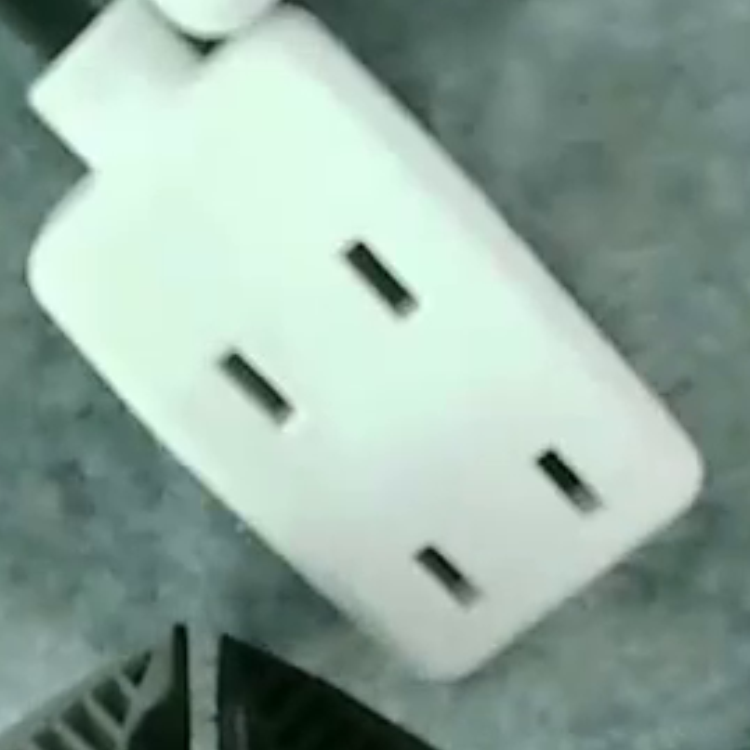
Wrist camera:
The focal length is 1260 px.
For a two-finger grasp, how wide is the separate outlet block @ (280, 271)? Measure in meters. About 0.030 meters
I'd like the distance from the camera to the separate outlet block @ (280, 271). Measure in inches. About 3.5 inches
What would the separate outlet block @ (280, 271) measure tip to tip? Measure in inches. About 2.2 inches
